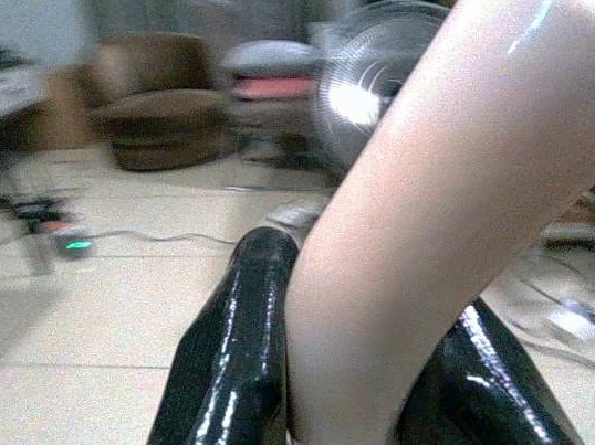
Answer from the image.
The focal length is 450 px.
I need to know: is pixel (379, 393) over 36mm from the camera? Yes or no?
Yes
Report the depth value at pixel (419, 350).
6.1cm
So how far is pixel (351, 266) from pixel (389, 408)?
2.3cm
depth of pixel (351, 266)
5.9cm
